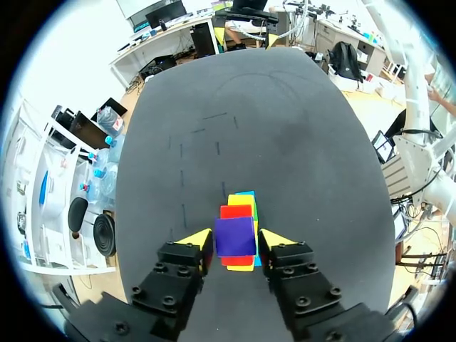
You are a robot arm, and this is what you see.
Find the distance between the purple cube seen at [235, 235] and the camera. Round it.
11 centimetres
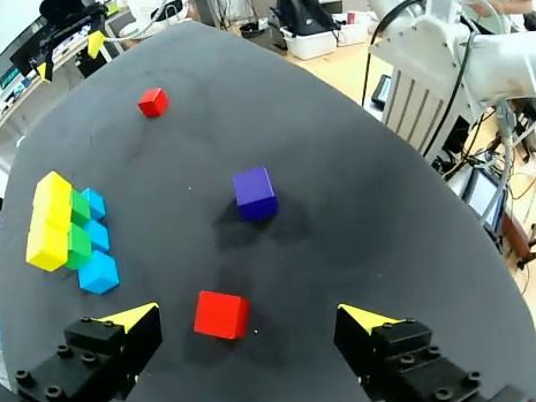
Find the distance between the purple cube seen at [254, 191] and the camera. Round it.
19 centimetres
